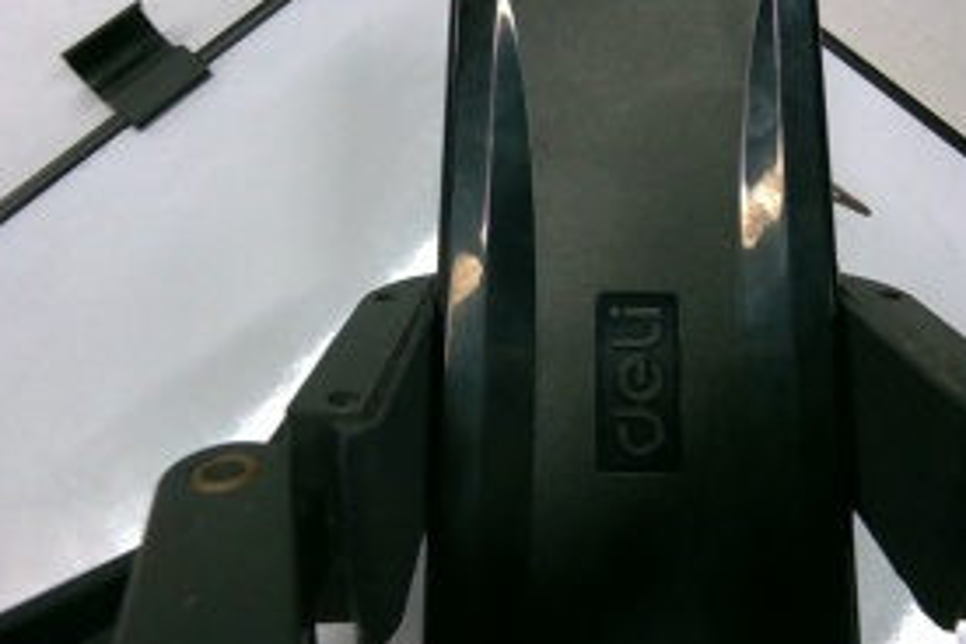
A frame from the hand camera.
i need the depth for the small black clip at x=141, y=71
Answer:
13.6 cm
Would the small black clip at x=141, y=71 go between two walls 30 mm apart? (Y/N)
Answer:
Y
